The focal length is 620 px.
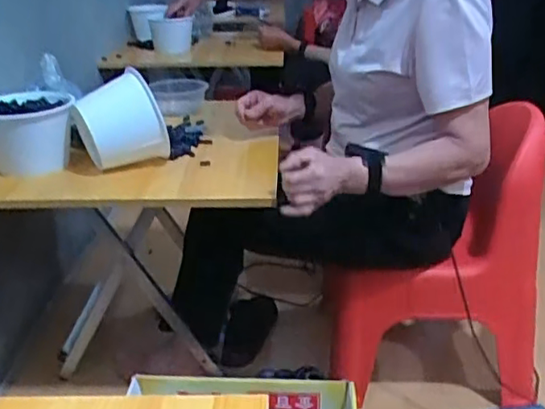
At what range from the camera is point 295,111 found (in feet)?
3.787

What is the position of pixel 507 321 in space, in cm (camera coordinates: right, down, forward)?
(46.7, 23.3, 123.1)

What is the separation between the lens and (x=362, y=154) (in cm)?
96.6

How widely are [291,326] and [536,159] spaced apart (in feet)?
2.341

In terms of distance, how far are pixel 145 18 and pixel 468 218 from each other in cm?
126.7

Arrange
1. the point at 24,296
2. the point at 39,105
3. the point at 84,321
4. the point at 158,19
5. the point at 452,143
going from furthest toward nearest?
the point at 158,19 → the point at 24,296 → the point at 84,321 → the point at 39,105 → the point at 452,143

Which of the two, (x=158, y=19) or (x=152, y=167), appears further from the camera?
(x=158, y=19)

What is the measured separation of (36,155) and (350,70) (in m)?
0.547

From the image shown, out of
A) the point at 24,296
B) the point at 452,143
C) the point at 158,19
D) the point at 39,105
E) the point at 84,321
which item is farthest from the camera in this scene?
the point at 158,19

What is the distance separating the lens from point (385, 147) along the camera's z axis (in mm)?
1005

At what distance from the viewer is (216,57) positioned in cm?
205.3

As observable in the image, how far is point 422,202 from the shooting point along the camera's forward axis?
1027mm

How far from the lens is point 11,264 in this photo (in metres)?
1.431

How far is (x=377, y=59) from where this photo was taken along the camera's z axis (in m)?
0.958

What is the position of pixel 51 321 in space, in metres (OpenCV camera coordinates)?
(-0.553, 0.293, 1.539)

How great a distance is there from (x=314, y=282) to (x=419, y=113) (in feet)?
2.125

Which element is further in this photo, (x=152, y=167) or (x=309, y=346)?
(x=309, y=346)

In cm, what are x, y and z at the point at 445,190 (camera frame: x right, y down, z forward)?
(28.4, -2.3, 101.6)

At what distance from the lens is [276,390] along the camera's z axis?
104.8cm

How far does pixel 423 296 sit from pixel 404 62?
1.478ft

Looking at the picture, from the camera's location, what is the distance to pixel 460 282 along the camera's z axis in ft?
3.688

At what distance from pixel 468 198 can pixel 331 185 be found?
0.347 meters

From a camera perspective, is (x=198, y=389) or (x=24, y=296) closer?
(x=198, y=389)
